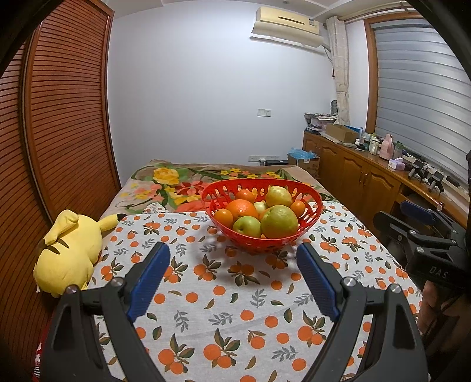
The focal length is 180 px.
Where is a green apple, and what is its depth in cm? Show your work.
Pixel: (246, 226)
Opposite edges: (234, 221), (260, 229)
Size in pixels = sqrt((260 - 234)**2 + (229 - 221)**2) = 27 px
True size ~ 4.7 cm
Distance = focal length * true size / size in pixels = 180 * 4.7 / 27 = 31.3 cm
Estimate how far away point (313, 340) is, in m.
0.186
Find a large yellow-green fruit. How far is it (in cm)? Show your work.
Pixel: (279, 221)
Opposite edges: (260, 223), (297, 219)
Size in pixels = sqrt((297 - 260)**2 + (223 - 219)**2) = 37 px
True size ~ 6.3 cm
Distance = focal length * true size / size in pixels = 180 * 6.3 / 37 = 30.6 cm
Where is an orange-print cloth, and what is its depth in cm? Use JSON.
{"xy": [235, 308], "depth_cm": 24.9}
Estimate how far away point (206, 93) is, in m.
1.860
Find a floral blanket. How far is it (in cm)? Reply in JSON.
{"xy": [176, 188], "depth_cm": 120.4}
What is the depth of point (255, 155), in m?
2.346
